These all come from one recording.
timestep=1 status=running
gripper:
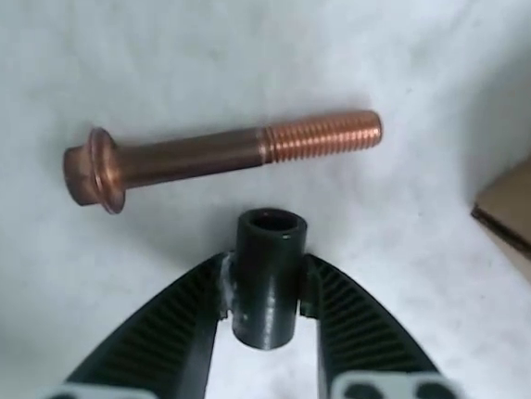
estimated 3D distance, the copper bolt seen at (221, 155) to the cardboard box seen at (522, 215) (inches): 3.2
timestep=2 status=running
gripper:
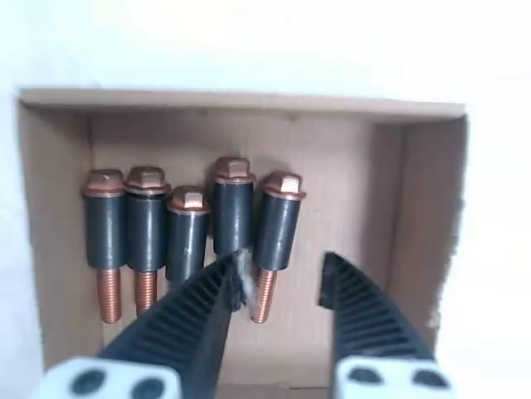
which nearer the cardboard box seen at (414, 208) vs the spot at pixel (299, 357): cardboard box seen at (414, 208)
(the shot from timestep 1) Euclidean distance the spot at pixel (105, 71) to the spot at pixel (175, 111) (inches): 0.8
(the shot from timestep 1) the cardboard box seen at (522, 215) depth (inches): 4.4
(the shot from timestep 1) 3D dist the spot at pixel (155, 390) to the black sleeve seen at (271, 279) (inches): 1.7
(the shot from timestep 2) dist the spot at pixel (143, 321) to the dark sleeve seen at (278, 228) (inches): 3.4
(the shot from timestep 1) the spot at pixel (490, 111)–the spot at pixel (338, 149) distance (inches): 1.8
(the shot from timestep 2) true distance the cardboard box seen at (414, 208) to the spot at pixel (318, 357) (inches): 3.9
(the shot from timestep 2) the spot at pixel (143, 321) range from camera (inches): 3.7
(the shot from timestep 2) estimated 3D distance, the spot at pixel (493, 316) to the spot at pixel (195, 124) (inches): 7.4
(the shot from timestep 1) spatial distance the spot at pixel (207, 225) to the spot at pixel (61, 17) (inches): 2.7
